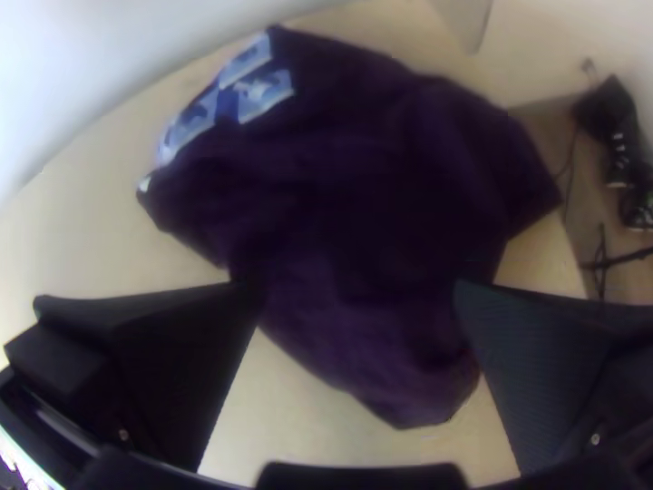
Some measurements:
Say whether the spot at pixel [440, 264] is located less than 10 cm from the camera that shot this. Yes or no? no
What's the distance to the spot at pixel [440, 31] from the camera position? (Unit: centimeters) 26.9 cm
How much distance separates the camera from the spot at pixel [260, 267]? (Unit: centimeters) 23.0 cm
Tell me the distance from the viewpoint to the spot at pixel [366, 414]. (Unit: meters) 0.221 m
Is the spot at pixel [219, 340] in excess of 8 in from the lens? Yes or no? no
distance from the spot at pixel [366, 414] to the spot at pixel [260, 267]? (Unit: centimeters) 14.2 cm
